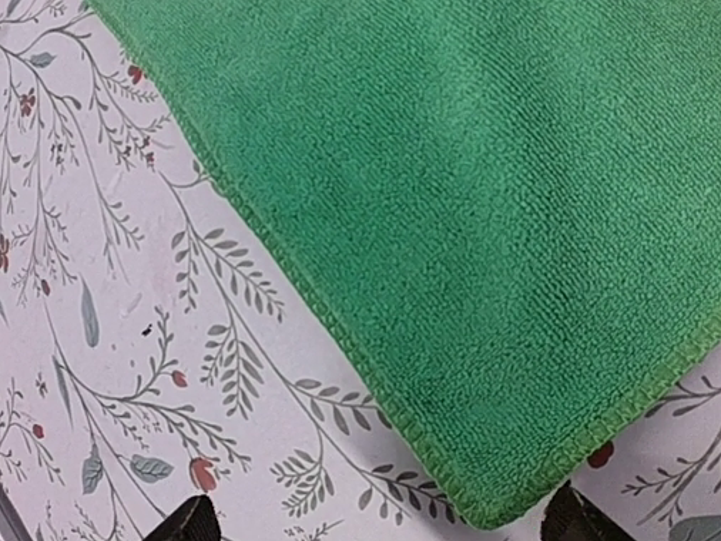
At what distance from the camera does the spot at <349, 153> appear in cm? Digits only.
11.2
please estimate depth for the spot at <274, 368>
I need it in cm. Digits only.
13.1
In this picture, how far from the camera is the spot at <191, 259> in cm? Digits only.
14.2
